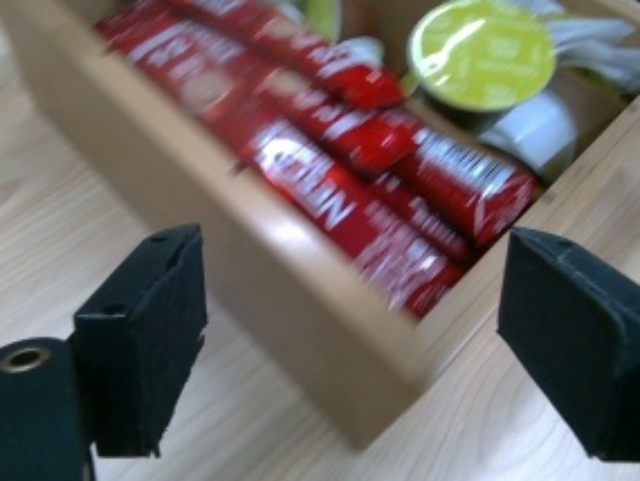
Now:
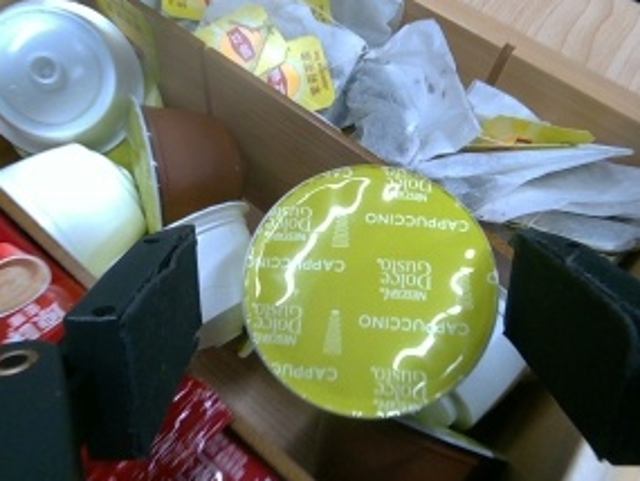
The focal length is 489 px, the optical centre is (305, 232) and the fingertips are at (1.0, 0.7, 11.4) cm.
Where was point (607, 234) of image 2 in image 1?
[615, 70]
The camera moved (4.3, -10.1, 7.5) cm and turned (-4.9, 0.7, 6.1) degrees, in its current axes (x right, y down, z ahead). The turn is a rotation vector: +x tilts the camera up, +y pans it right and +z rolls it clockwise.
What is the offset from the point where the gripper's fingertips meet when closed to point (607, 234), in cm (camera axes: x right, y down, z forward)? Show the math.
Match in image 1: (615, 70)
Lens distortion: small
Without the rotation = (615, 70) rotated by (4.9, -0.7, -6.1) degrees = (596, -10)
Shift in y = -10 - 234 = -244 px
Pixels from centre = -10 - 232 = -242 px
Depth = (focal length · move down - pixels from centre · move ahead) / shift = (489 · (-10.1) - (-242) · 7.5) / (-244) = (-4938.9 - (-1815)) / (-244) = -3123.9 / (-244) = 12.8 cm
Right of the camera = (x - centre x) · depth / focal length = (607 - 305) · 12.8 / 489 = 7.9 cm
Down from the camera = (y - centre y) · depth / focal length = (234 - 232) · 12.8 / 489 = 0.1 cm
From the fingertips = (right, down, depth) - fingertips = (7.9, 0.1, 12.8) - (1.0, 0.7, 11.4) = (6.9, -0.6, 1.4) cm
If I closed now, would that point be between the fingertips? no
